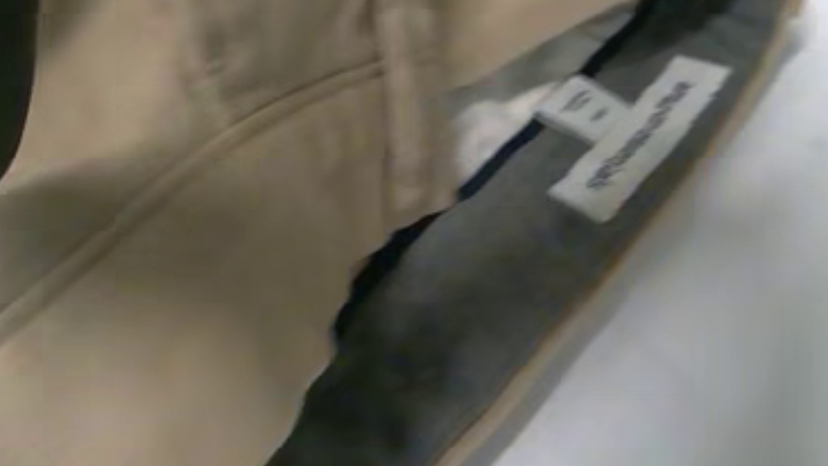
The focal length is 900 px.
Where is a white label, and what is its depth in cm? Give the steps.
Location: (654, 127)
Edge pixels: (622, 117), (665, 156)
Span in pixels = √((665 - 622)² + (156 - 117)²) = 58 px
Physical span ≈ 1.6 cm
Depth = focal length · physical span / span in pixels = 900 · 1.6 / 58 = 24.8 cm
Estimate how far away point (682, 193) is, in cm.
23.2
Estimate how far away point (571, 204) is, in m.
0.224
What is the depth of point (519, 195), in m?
0.228
